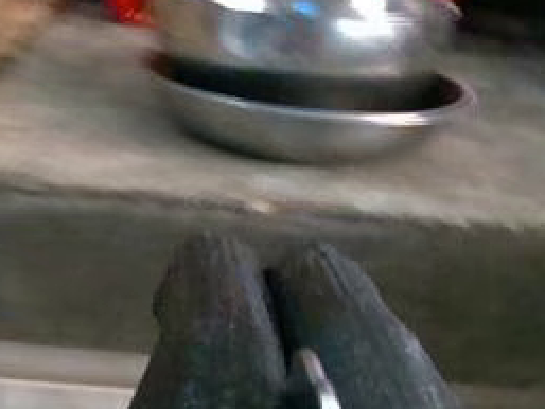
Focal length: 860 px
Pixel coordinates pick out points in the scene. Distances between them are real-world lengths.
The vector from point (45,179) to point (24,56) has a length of 21.9 centimetres.
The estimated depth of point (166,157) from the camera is 37.4 centimetres.
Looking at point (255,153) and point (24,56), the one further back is point (24,56).
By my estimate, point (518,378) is 37.5 centimetres from the camera.
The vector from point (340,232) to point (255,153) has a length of 5.9 centimetres.
